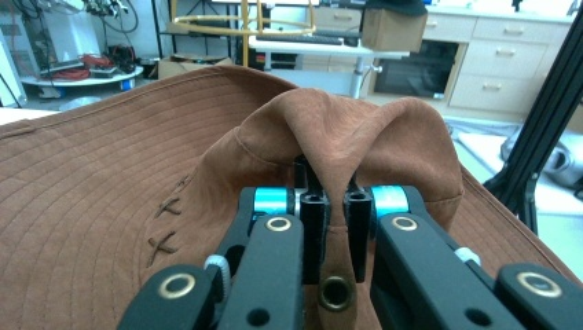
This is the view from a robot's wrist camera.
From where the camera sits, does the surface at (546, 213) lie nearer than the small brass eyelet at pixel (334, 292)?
No
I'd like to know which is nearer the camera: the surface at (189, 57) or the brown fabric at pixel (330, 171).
brown fabric at pixel (330, 171)
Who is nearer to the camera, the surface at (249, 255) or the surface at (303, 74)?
surface at (249, 255)
